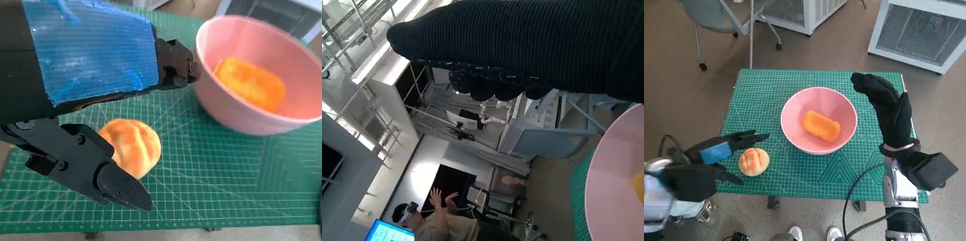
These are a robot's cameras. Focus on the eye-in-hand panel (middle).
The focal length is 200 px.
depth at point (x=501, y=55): 71 mm.
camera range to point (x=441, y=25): 76 mm.
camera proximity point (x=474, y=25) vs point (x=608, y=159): Point (x=474, y=25).
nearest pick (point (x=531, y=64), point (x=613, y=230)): Point (x=531, y=64).
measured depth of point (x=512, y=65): 72 mm.
